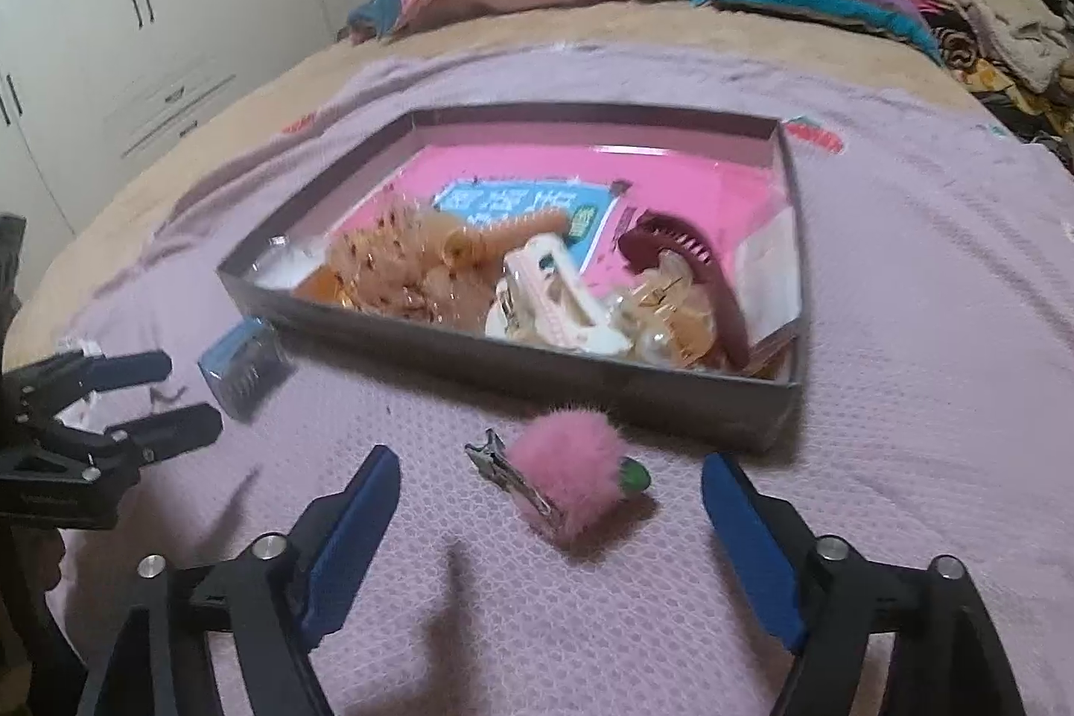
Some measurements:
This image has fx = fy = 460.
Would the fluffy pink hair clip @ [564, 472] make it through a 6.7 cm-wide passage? Yes
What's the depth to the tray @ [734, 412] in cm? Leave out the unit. 13.7
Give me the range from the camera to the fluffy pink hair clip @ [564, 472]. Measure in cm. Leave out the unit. 12.4
